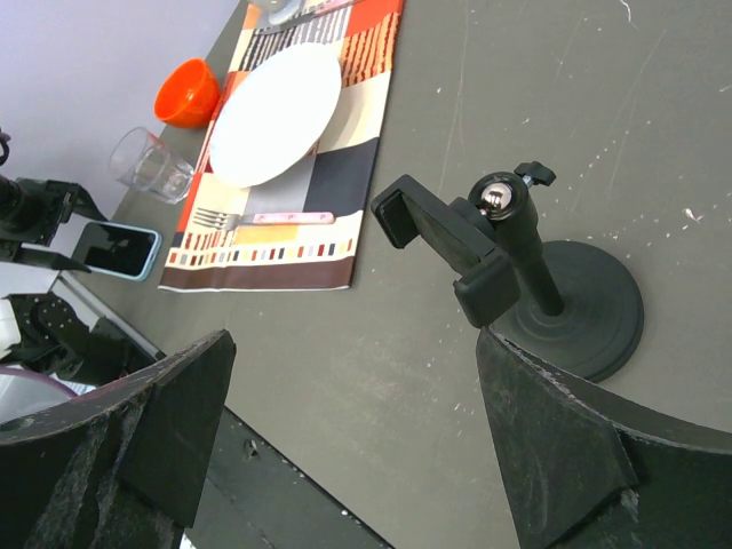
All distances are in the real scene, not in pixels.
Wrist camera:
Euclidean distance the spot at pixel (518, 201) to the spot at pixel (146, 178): 55.8 cm
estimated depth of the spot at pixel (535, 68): 42.8 cm
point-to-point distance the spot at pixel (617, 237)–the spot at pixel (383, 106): 29.3 cm
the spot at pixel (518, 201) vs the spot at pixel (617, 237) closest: the spot at pixel (518, 201)
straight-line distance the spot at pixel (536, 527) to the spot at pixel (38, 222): 67.8 cm
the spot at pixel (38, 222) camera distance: 57.6 cm
